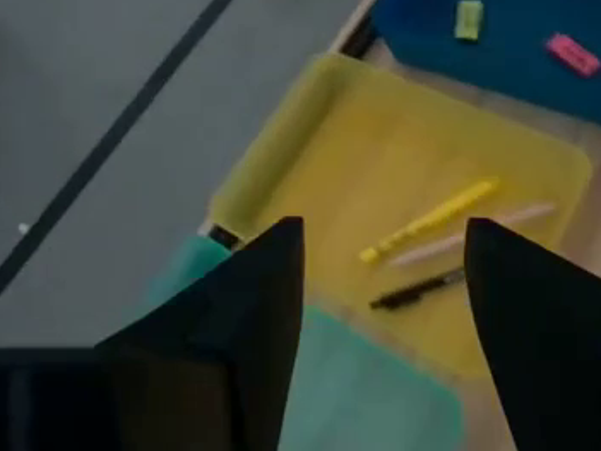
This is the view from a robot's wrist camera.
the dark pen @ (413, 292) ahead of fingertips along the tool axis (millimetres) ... 286
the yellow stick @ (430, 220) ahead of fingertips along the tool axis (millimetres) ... 326
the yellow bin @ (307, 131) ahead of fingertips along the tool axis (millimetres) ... 409
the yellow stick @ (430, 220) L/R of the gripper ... right
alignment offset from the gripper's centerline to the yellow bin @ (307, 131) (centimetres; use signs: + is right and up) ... (-4.7, -10.6)
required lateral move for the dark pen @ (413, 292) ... right
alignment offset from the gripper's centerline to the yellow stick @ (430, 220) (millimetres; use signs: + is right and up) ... (61, -158)
